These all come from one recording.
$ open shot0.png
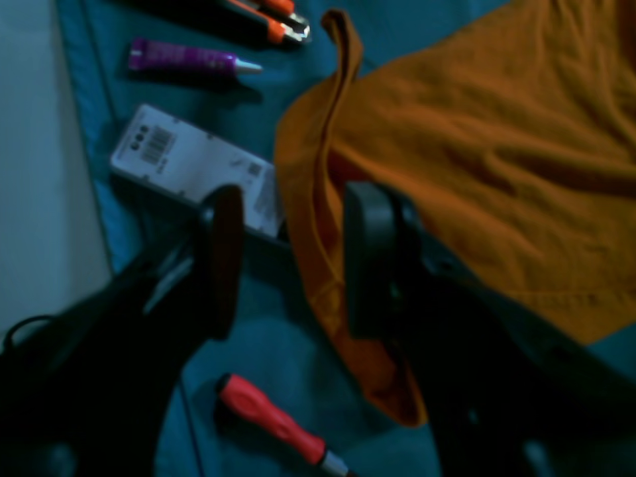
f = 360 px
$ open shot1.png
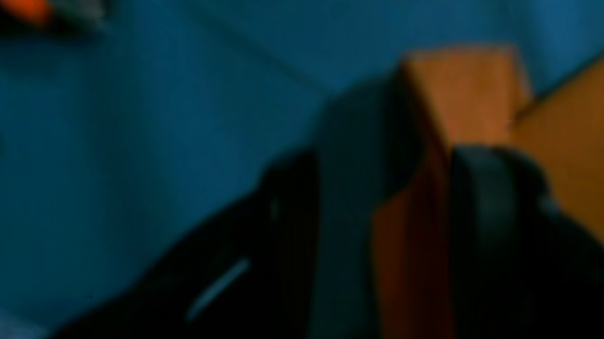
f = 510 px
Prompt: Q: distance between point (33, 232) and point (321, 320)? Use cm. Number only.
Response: 9.6

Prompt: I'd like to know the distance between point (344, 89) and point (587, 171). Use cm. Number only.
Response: 8.6

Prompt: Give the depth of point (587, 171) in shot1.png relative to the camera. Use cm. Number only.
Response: 15.2

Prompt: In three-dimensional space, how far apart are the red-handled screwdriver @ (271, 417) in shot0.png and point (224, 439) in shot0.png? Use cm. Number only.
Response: 3.5

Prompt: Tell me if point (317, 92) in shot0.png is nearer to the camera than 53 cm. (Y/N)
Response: Y

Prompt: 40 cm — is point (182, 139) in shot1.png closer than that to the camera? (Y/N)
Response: Y

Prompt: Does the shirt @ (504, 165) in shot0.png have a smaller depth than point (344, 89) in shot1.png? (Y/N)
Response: N

